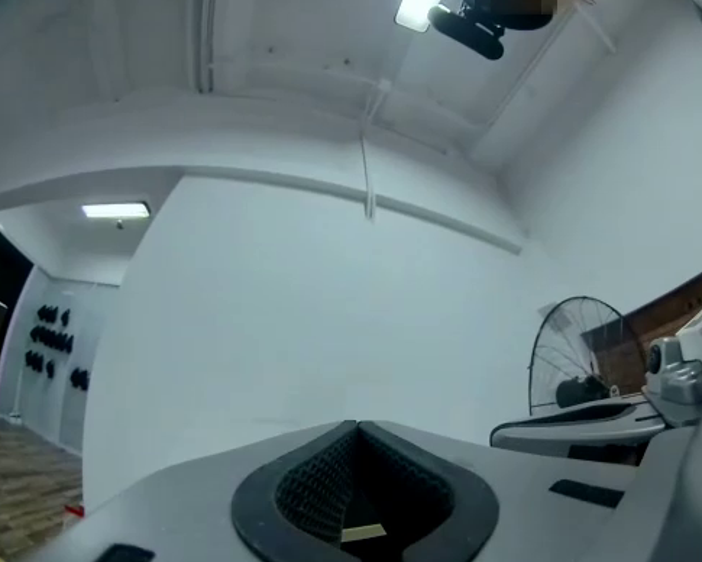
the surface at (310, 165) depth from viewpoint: 116.1 centimetres
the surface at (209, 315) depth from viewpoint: 67.2 centimetres
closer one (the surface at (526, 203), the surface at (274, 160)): the surface at (274, 160)
